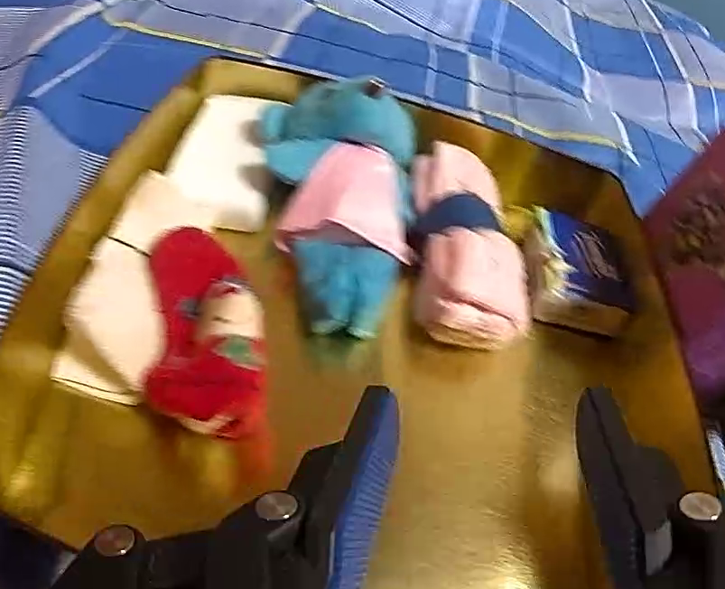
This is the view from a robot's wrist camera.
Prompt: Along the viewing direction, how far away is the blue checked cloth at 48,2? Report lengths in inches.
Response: 16.0 in.

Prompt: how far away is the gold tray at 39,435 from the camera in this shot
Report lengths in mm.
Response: The gold tray at 39,435 sits about 196 mm away.

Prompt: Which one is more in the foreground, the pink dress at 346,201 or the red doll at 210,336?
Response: The red doll, I think.

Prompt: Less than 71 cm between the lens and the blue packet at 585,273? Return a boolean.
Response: true

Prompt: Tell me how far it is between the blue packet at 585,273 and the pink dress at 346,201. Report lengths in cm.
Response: It comes to 13.9 cm.

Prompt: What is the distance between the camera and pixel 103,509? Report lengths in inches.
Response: The camera is 7.3 in from pixel 103,509.

